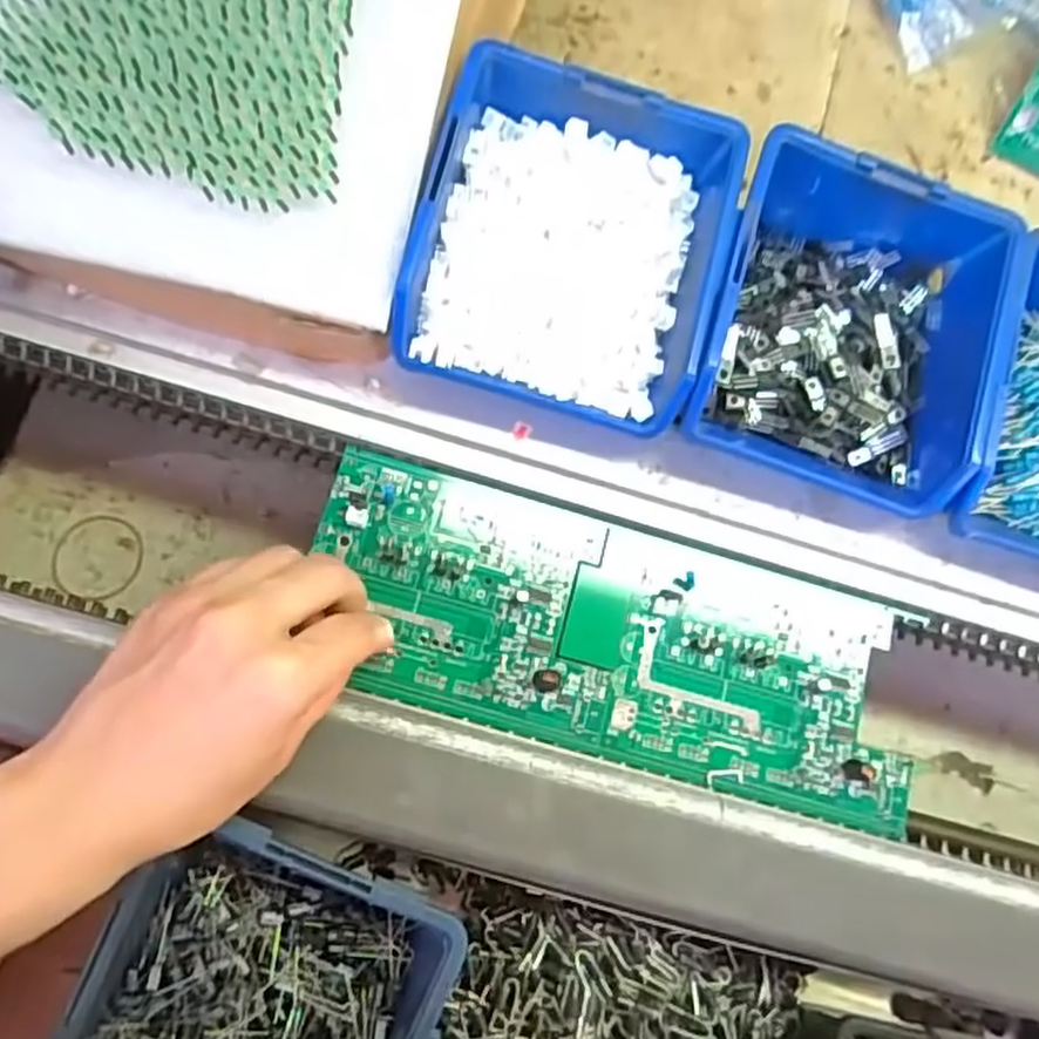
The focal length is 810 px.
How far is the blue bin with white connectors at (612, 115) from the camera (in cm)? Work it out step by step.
Opposite edges: (618, 79), (525, 402)
Physical span ≈ 13.7 cm
Span in pixels = √((618 - 525)² + (402 - 79)²) = 336 px
Depth = focal length × physical span / span in pixels = 810 × 13.7 / 336 = 33.0 cm
